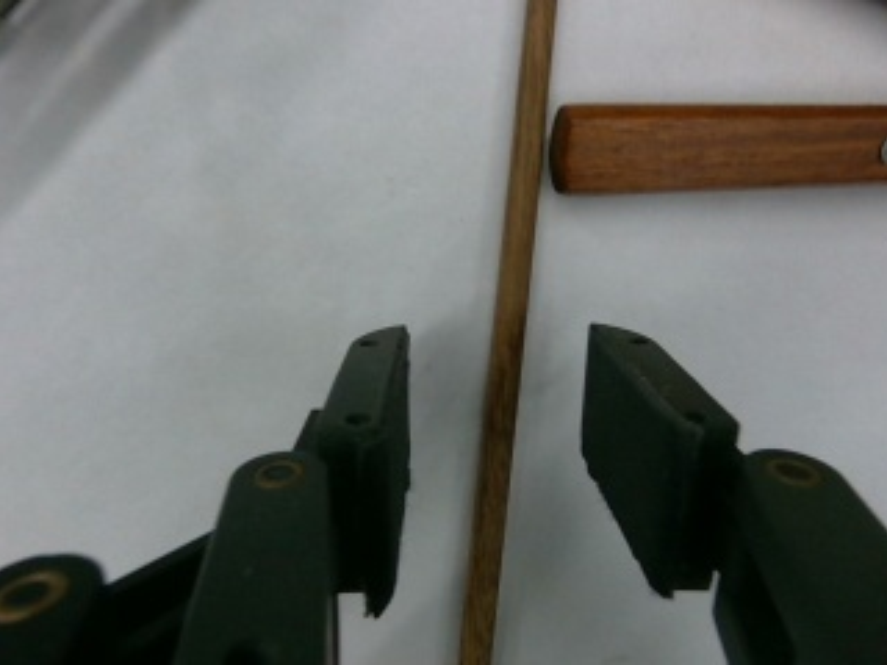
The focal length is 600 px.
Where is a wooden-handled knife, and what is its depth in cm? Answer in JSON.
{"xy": [627, 148], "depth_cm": 11.0}
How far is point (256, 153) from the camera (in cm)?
11.9
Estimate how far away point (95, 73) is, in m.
0.116
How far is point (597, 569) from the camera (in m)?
0.130
